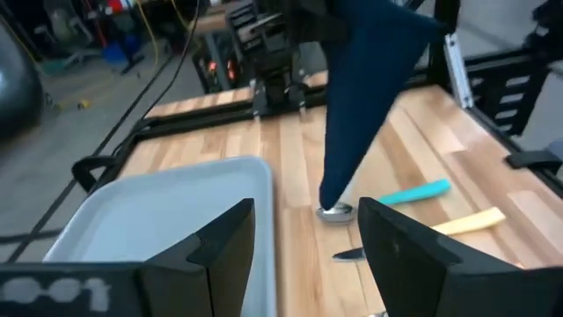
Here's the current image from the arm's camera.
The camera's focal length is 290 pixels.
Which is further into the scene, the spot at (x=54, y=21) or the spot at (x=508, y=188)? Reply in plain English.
The spot at (x=54, y=21), I'd say.
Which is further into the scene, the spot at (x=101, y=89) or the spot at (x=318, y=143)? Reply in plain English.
The spot at (x=101, y=89), I'd say.
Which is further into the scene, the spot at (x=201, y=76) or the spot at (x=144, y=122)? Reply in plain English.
The spot at (x=201, y=76), I'd say.
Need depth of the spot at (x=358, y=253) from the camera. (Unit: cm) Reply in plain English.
Roughly 36 centimeters.
